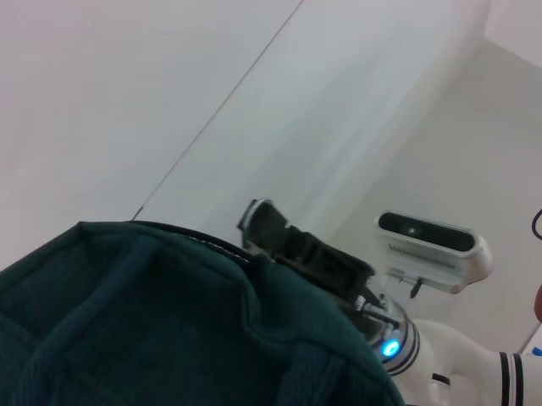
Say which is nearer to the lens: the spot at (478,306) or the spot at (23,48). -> The spot at (23,48).
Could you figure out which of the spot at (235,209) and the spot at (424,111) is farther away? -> The spot at (424,111).
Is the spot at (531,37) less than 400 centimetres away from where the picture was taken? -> Yes.
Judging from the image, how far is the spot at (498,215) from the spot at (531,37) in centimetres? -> Approximately 62 centimetres.
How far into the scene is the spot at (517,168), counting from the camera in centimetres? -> Approximately 175 centimetres.
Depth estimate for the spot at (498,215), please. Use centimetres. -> Approximately 173 centimetres.
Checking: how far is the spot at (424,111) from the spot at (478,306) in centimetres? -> Approximately 67 centimetres.
